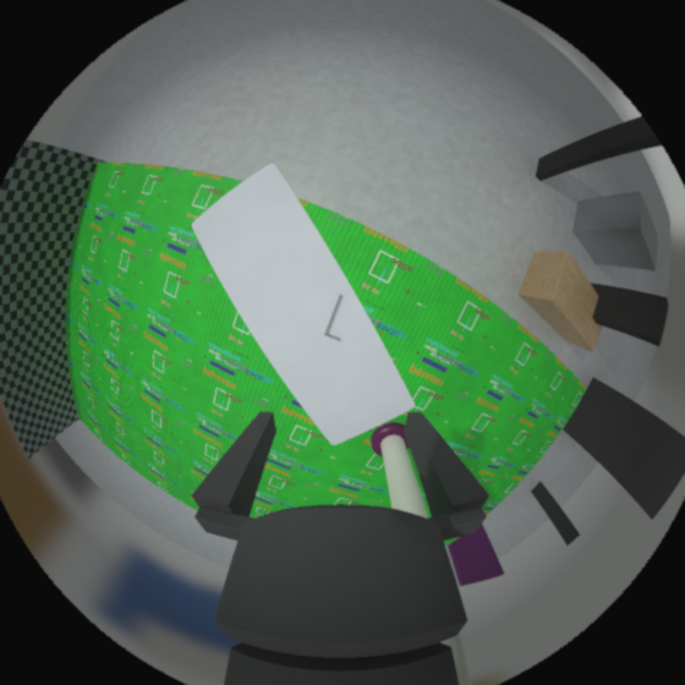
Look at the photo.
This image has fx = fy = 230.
**What's the straight distance from the surface at x=597, y=318 over to the hex key near x=332, y=319?**
153 centimeters

**I want to know how far the surface at x=530, y=306 is from the surface at x=461, y=436.**
112 centimeters

**distance camera the surface at x=597, y=318**
76 centimeters

